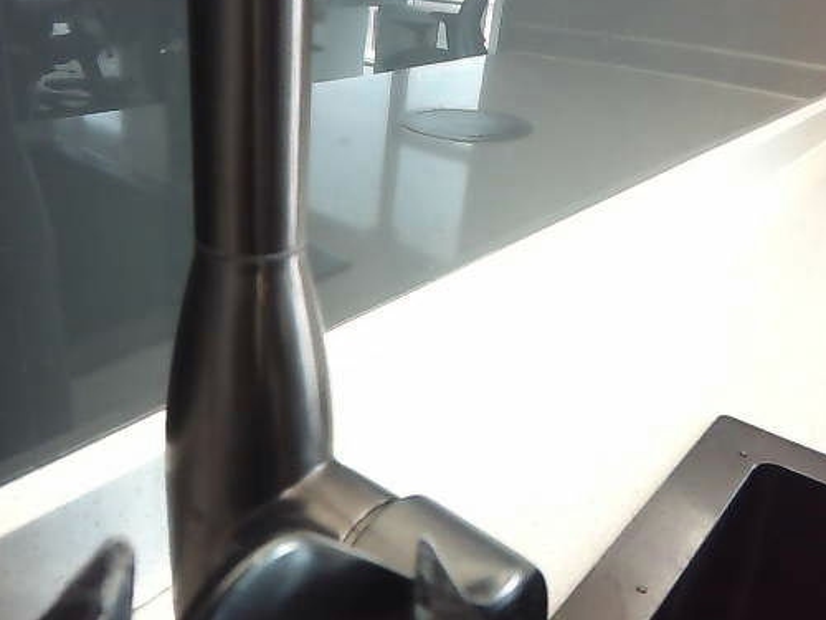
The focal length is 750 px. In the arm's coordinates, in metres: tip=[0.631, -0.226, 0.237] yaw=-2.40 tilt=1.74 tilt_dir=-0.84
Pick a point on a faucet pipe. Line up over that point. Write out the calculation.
Faucet pipe: pixel (245, 200)
Spot straight below the gripper: (271, 568)
Error right in the picture: about -0.011 m
Error up in the picture: about 0.074 m
Picture right, in the arm's axes = (cos(yaw), sin(yaw)) = (cos(-2.40), sin(-2.40)) = (-0.737, -0.675)
Picture up, in the arm's axes = (-sin(yaw), cos(yaw)) = (0.675, -0.737)
Move = error right * picture right + error up * picture up = -0.011 * (-0.737, -0.675) + 0.074 * (0.675, -0.737) = (0.058, -0.047) m
Target = tip + move = (0.631, -0.226) + (0.058, -0.047) = (0.689, -0.273) m
Length of the move = sqrt(0.058^2 + (-0.047)^2) = 0.075 m
Already lined up (within 0.02 m)? 0.075 >= 0.02, so no
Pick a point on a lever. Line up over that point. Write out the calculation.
Lever: pixel (364, 582)
Spot straight below the gripper: (271, 568)
Error right in the picture: about 0.012 m
Error up in the picture: about 0.004 m
Picture right, in the arm's axes = (cos(yaw), sin(yaw)) = (cos(-2.40), sin(-2.40)) = (-0.737, -0.675)
Picture up, in the arm's axes = (-sin(yaw), cos(yaw)) = (0.675, -0.737)
Move = error right * picture right + error up * picture up = 0.012 * (-0.737, -0.675) + 0.004 * (0.675, -0.737) = (-0.006, -0.011) m
Target = tip + move = (0.631, -0.226) + (-0.006, -0.011) = (0.625, -0.237) m
Length of the move = sqrt((-0.006)^2 + (-0.011)^2) = 0.013 m
Already lined up (within 0.02 m)? 0.013 < 0.02, so yes
